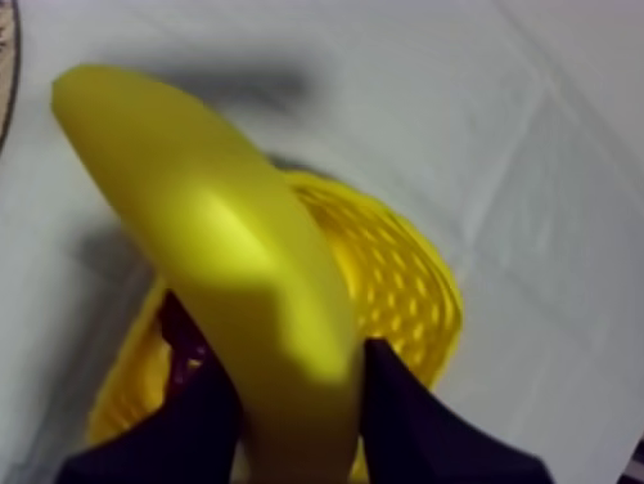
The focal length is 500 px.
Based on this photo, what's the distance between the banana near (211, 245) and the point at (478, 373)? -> ~40.3 centimeters.
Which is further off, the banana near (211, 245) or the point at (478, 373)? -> The point at (478, 373).
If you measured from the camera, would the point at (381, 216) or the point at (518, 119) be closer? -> The point at (381, 216).
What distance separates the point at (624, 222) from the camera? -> ~49.1 centimeters.
